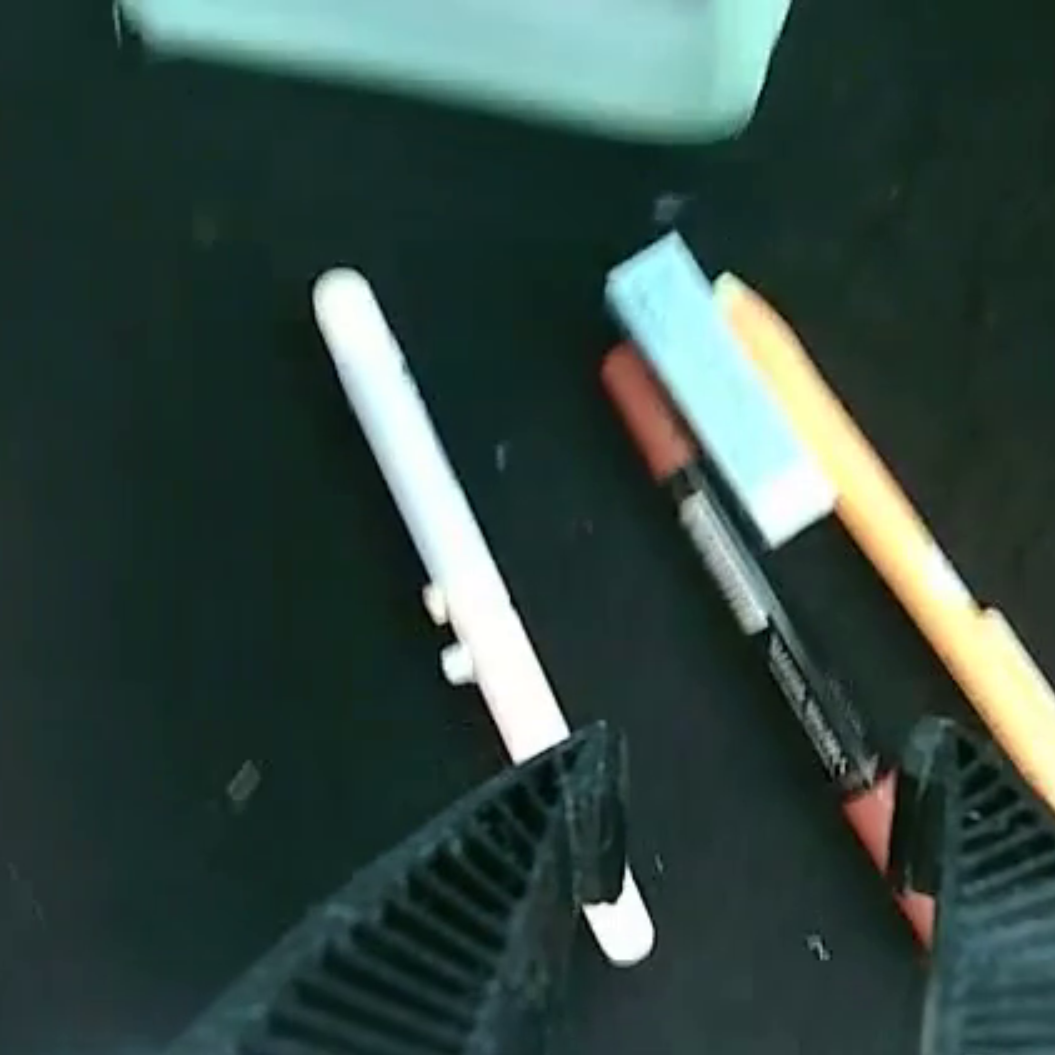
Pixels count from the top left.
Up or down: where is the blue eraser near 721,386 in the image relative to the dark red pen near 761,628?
Up.
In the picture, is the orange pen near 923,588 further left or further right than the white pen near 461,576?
Right.
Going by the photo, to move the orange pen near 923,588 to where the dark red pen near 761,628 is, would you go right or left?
Left.
